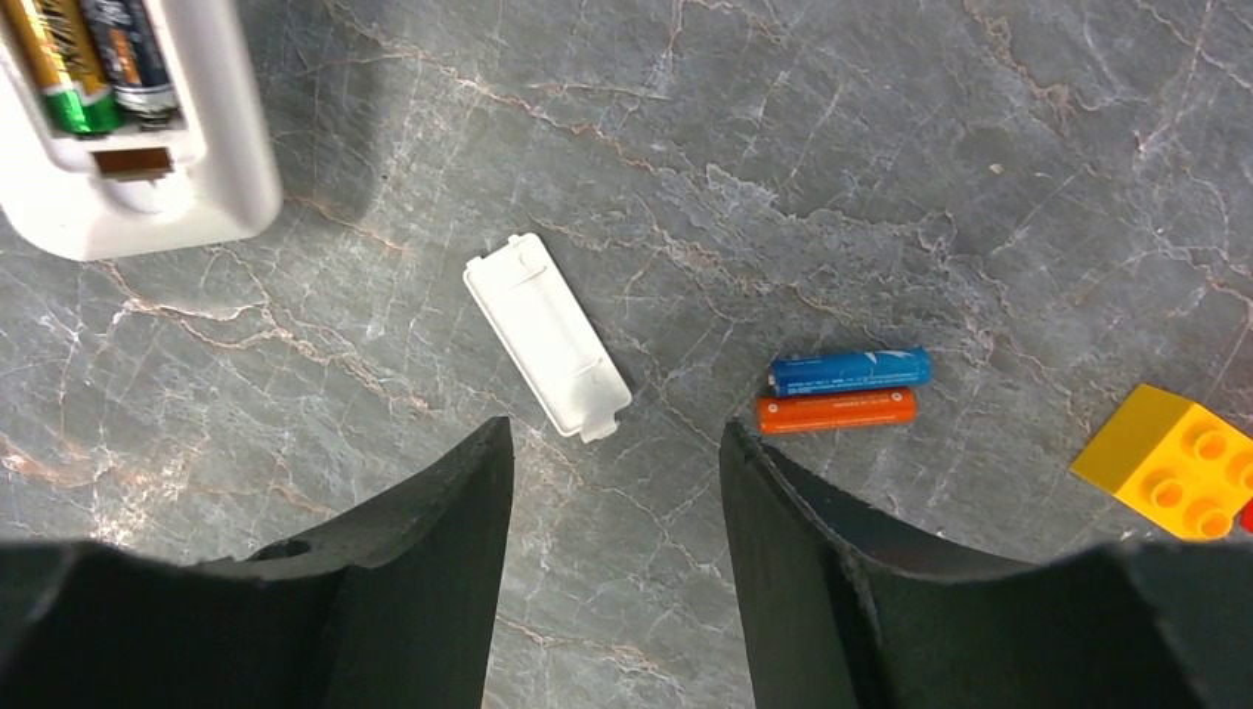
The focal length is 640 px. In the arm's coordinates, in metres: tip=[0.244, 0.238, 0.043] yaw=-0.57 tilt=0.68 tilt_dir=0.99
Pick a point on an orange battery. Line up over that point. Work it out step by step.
Orange battery: at (794, 414)
Where the gripper would land: (616, 389)
Gap right in the picture ≈ 0.050 m
Gap up in the picture ≈ -0.005 m
Picture right, in the arm's axes = (cos(yaw), sin(yaw)) = (cos(-0.57), sin(-0.57)) = (0.842, -0.540)
Picture up, in the arm's axes = (-sin(yaw), cos(yaw)) = (0.540, 0.842)
Move = gap right × picture right + gap up × picture up = 0.050 × (0.842, -0.540) + (-0.005) × (0.540, 0.842) = (0.039, -0.031) m
Target = tip + move = (0.244, 0.238) + (0.039, -0.031) = (0.283, 0.207) m
Length of the move = √(0.039² + (-0.031)²) = 0.050 m
Already lined up (within 0.02 m)? 0.050 ≥ 0.02, so no
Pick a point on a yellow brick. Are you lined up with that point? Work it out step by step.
Yellow brick: at (1168, 457)
Where the gripper would land: (616, 389)
Gap right in the picture ≈ 0.147 m
Gap up in the picture ≈ -0.014 m
Picture right, in the arm's axes = (cos(yaw), sin(yaw)) = (cos(-0.57), sin(-0.57)) = (0.842, -0.540)
Picture up, in the arm's axes = (-sin(yaw), cos(yaw)) = (0.540, 0.842)
Move = gap right × picture right + gap up × picture up = 0.147 × (0.842, -0.540) + (-0.014) × (0.540, 0.842) = (0.116, -0.091) m
Target = tip + move = (0.244, 0.238) + (0.116, -0.091) = (0.360, 0.147) m
Length of the move = √(0.116² + (-0.091)²) = 0.147 m
Lined up (within 0.02 m)? 0.147 ≥ 0.02, so no
